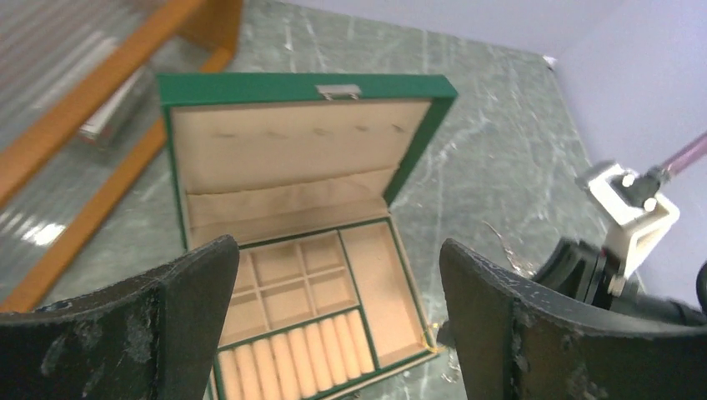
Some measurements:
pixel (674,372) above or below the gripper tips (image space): Below
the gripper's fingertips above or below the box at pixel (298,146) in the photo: Below
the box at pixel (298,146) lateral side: Left
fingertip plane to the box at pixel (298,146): 5.9 inches
